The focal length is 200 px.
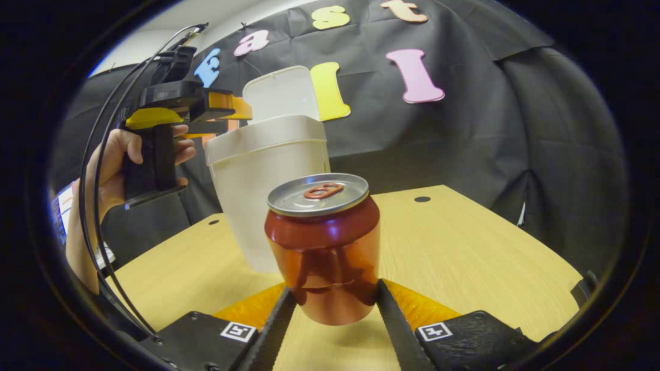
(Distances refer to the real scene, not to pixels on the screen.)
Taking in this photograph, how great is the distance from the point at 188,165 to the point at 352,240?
1193 mm

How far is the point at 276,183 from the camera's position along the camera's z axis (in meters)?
0.287

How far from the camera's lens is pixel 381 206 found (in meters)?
0.586

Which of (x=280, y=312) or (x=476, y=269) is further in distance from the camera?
(x=476, y=269)

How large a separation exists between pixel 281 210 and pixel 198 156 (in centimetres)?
109.3

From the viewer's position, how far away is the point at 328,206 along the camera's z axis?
83 millimetres

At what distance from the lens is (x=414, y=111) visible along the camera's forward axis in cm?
60.7

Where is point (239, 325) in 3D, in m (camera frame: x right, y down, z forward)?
(-0.044, 0.073, 0.059)

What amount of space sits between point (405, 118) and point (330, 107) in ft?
0.947

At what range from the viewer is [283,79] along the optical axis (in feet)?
1.336

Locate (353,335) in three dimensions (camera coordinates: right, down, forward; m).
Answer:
(0.025, 0.195, 0.157)

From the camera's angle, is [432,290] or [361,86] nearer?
[432,290]

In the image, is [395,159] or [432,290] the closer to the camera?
[432,290]

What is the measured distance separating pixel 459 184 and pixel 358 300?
2.384ft

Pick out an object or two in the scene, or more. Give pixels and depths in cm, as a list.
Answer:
- pop can (324, 249): 8.0 cm

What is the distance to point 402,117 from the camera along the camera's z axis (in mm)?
629

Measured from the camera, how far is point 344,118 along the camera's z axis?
0.698 meters

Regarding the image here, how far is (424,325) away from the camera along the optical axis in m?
0.061
